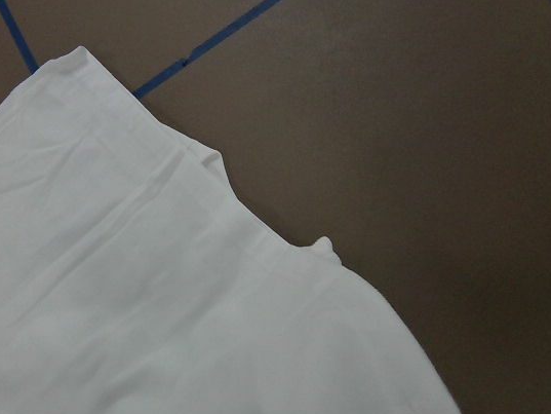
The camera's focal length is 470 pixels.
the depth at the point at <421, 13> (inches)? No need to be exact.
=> 15in
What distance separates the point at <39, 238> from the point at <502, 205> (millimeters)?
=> 365mm
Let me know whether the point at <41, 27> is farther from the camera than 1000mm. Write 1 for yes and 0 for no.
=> 0
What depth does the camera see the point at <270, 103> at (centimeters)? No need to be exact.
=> 40cm
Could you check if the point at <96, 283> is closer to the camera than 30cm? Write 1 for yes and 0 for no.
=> 0
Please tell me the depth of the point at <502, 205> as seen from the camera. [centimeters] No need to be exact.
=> 34cm
